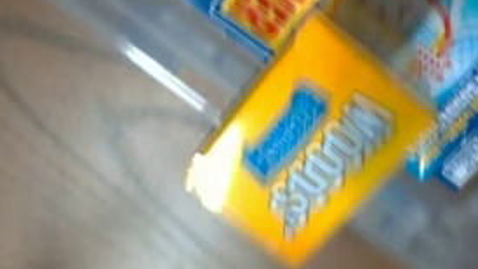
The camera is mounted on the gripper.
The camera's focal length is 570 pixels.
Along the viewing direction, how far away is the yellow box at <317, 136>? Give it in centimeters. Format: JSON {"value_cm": 13.7}
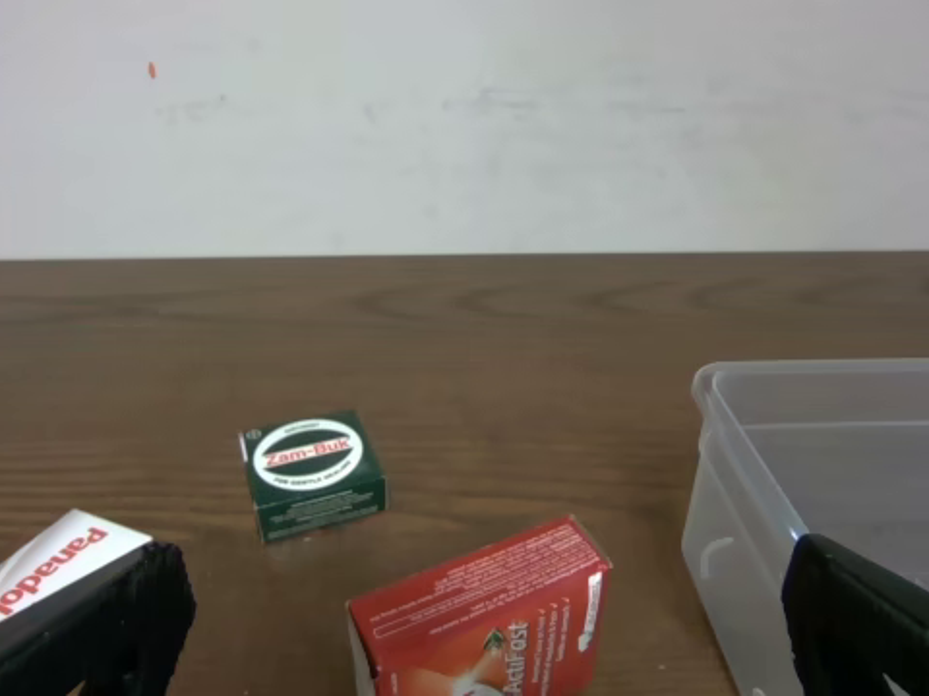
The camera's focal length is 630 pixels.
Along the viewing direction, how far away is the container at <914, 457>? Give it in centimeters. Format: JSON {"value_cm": 30.0}
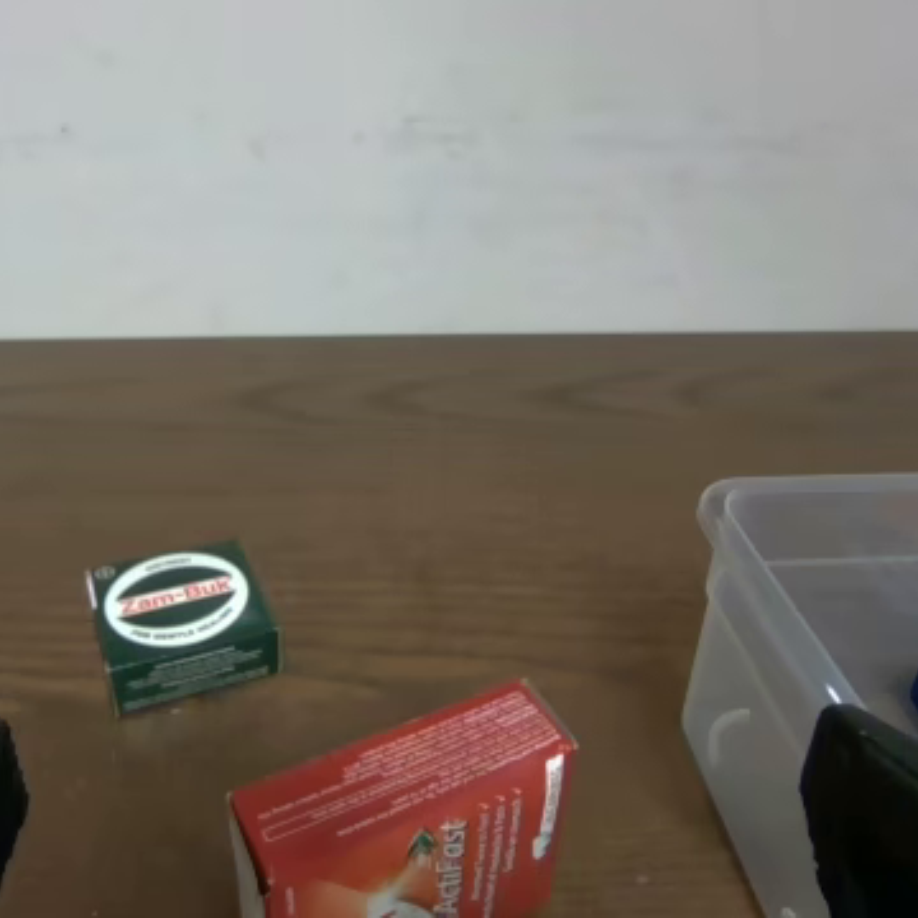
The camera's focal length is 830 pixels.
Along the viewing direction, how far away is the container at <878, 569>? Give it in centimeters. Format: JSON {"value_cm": 28.7}
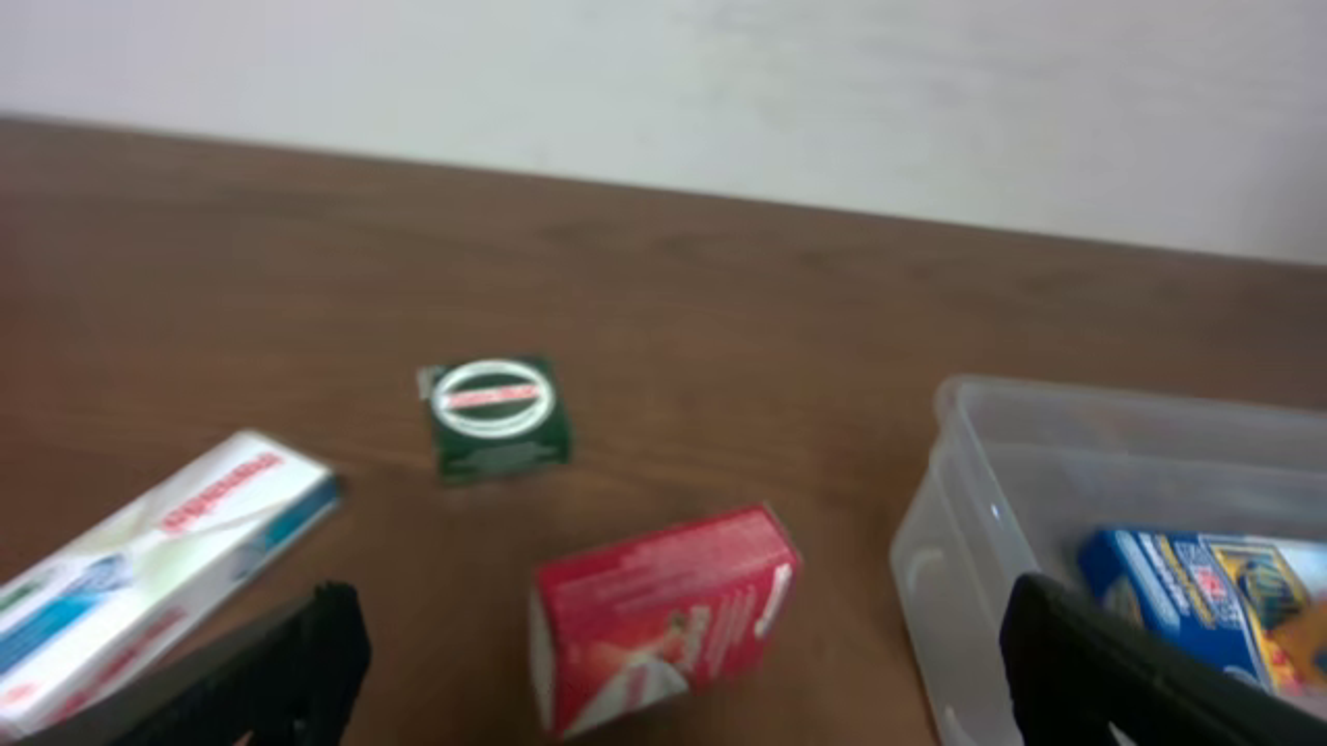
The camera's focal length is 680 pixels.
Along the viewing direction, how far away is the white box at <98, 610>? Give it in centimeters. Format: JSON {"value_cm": 22.6}
